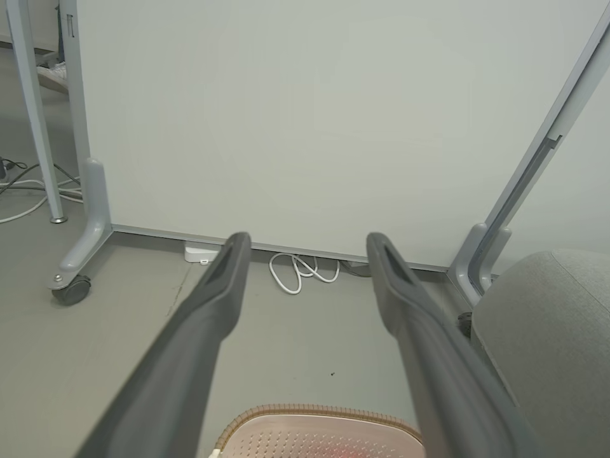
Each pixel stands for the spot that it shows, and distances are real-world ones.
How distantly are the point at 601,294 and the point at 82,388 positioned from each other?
84.3 centimetres

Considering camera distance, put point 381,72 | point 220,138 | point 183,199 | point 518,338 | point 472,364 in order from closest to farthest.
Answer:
point 472,364 < point 518,338 < point 381,72 < point 220,138 < point 183,199

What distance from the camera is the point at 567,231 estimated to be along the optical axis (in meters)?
0.834

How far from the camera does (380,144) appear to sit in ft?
2.211

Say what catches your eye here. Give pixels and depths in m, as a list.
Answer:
- seat [600,343]: 0.402 m
- basket [321,413]: 0.417 m

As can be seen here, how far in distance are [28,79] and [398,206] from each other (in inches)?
35.41

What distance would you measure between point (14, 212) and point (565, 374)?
4.147 ft

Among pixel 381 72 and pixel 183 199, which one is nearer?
pixel 381 72

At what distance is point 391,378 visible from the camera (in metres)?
0.649

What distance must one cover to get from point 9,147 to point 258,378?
4.034ft

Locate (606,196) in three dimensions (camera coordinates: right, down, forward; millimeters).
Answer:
(808, -85, 765)

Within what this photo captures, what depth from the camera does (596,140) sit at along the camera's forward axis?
676 millimetres

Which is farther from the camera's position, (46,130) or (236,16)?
(46,130)

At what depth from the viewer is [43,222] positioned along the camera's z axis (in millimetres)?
832

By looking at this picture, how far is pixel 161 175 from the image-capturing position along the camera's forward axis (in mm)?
697

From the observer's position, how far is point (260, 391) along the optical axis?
1.896 feet

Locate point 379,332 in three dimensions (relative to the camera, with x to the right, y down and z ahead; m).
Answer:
(0.179, 0.249, 0.745)

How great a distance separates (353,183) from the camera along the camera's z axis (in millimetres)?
726
